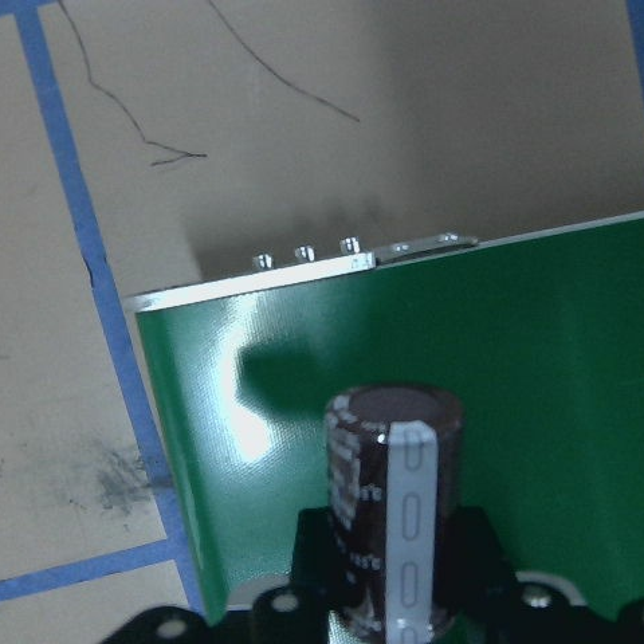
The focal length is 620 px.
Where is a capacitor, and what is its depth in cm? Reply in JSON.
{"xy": [393, 435], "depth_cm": 12.9}
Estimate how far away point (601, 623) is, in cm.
11.3
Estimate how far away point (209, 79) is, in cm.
25.7
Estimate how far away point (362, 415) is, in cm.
13.5
